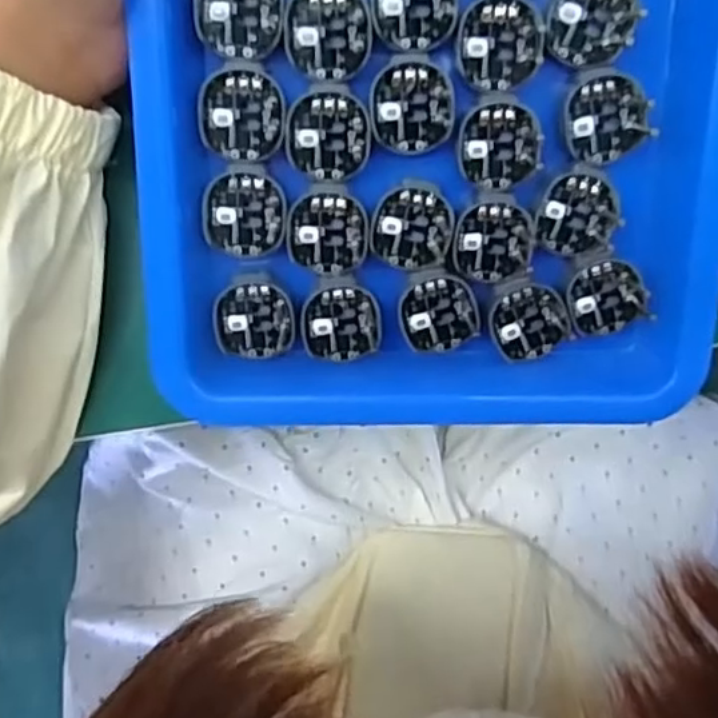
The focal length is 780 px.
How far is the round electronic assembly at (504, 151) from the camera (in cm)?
24.0
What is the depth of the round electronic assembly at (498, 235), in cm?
24.9
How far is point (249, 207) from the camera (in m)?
0.24
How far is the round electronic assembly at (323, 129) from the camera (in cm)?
23.7
